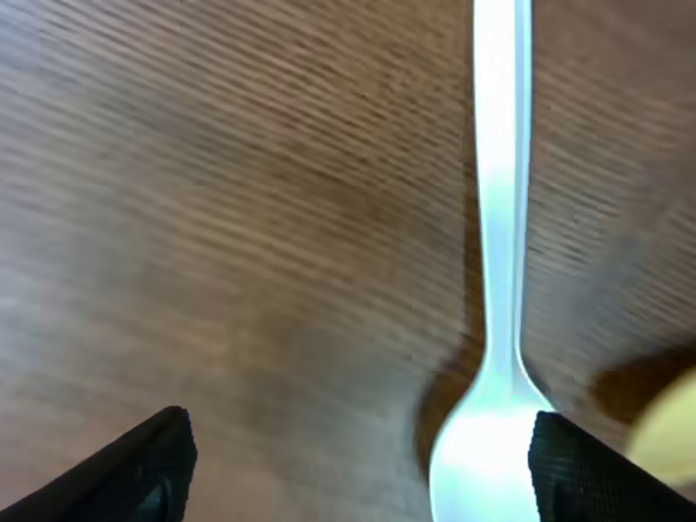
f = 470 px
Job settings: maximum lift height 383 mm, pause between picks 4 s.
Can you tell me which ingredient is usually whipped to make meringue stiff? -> Egg whites
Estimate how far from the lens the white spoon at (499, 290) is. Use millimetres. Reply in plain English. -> About 110 mm.
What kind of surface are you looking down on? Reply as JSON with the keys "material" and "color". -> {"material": "wood or wood-look", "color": "brown"}
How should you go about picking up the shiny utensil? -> Close your fingers gently across its narrow handle and lift it slowly so it doesn't slip or twist.
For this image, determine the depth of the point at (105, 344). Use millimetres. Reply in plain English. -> 109 mm from the camera.
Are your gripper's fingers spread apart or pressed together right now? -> Your gripper is open, with its two fingers spread well apart.
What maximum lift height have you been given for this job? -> 383 mm
